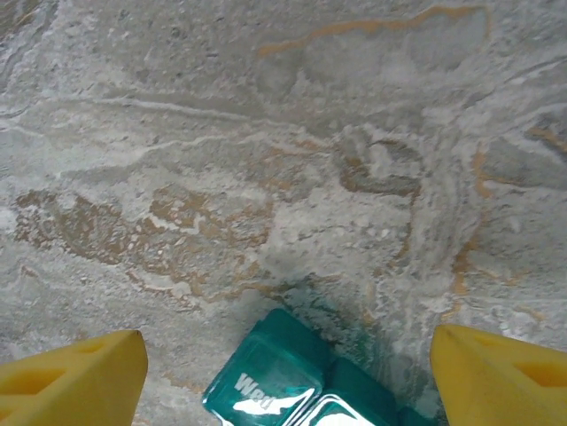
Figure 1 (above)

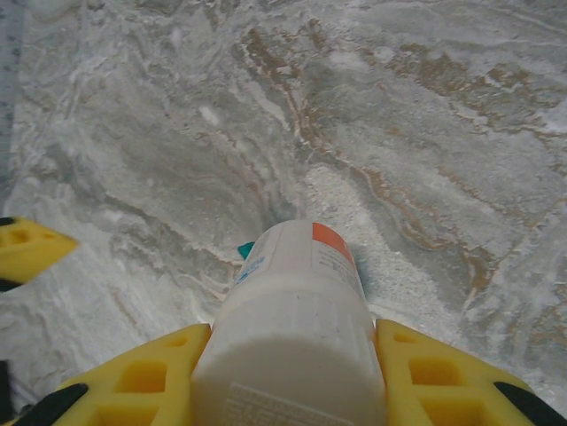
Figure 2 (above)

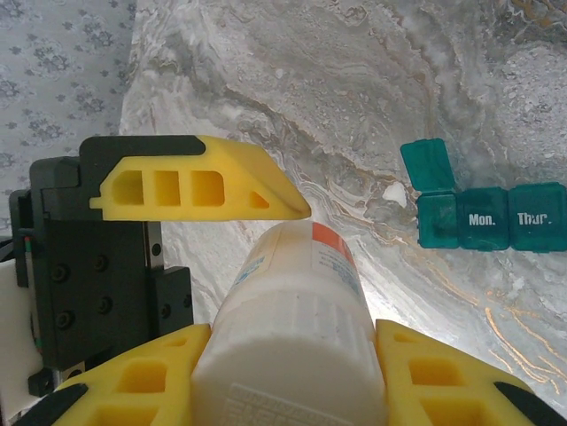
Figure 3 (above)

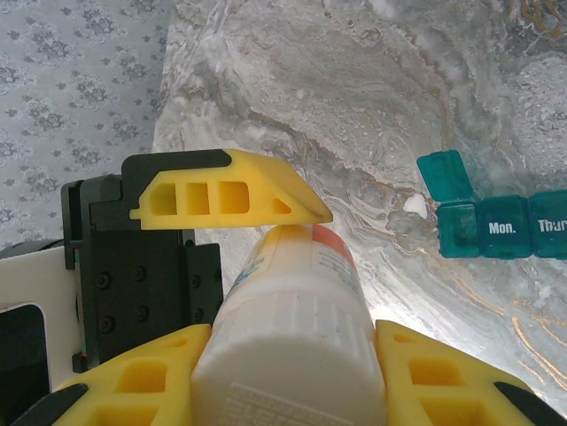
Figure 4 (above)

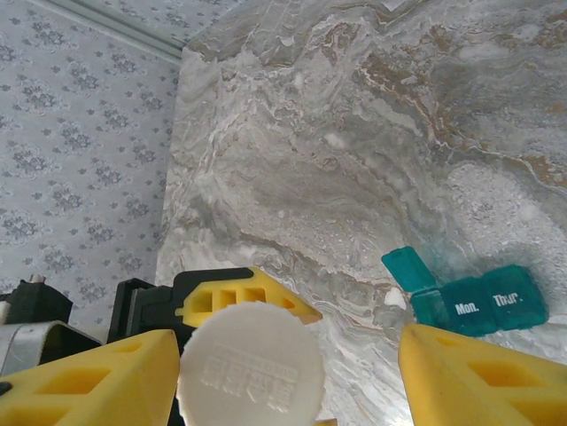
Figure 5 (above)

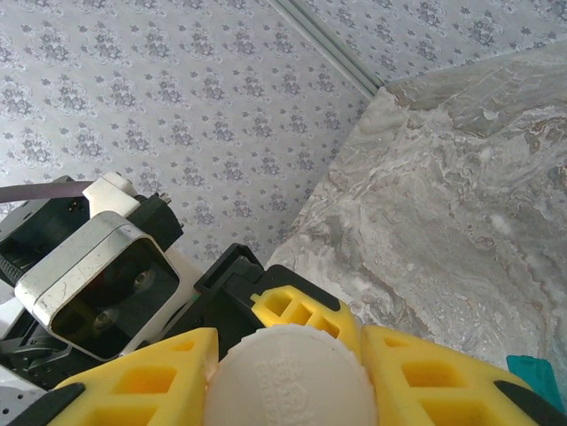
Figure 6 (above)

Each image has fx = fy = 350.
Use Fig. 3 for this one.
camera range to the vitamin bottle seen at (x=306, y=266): 8.8 centimeters
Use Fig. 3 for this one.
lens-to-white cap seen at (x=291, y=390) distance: 6.3 centimeters
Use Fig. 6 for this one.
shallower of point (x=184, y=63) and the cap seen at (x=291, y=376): the cap seen at (x=291, y=376)
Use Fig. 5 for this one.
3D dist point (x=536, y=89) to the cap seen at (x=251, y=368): 28.1 centimeters
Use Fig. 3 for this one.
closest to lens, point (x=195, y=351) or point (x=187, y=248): point (x=195, y=351)
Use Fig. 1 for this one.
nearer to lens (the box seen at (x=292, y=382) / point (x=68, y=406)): point (x=68, y=406)
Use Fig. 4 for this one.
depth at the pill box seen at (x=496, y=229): 22.3 centimeters
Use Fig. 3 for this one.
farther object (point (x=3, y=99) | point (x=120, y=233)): point (x=3, y=99)
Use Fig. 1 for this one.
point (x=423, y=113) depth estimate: 10.4 centimeters
